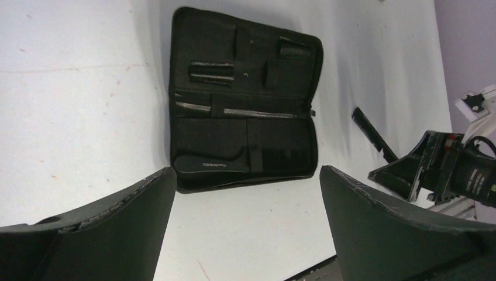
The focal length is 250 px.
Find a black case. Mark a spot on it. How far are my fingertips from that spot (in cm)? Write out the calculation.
Where the fingertips would meet: pixel (247, 173), depth ≈ 14.9 cm
Black case: pixel (247, 64), depth ≈ 32.8 cm
Forward = object depth − fingertip depth = 32.8 − 14.9 = 17.9 cm
Right of the fingertips ≈ -0.2 cm
Down from the fingertips ≈ -11.9 cm
Total distance = √(forward² + right² + down²) = √(17.9² + (-0.2)² + (-11.9)²) = 21.5 cm
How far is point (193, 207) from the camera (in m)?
0.303
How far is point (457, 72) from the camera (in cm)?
64.5
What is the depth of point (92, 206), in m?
0.088
